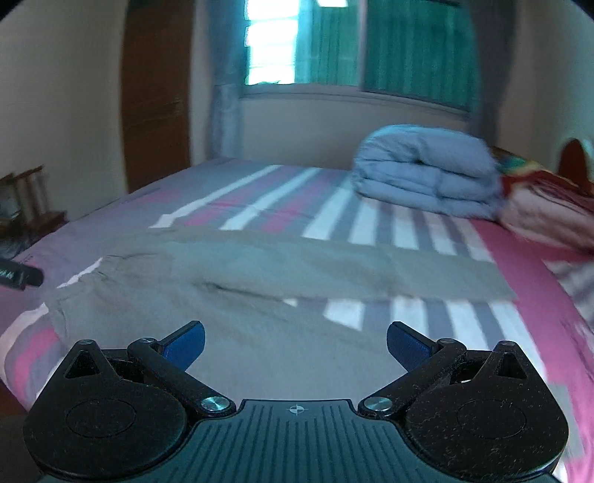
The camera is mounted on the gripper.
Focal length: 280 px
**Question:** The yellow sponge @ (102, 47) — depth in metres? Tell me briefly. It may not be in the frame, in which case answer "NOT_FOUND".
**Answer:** NOT_FOUND

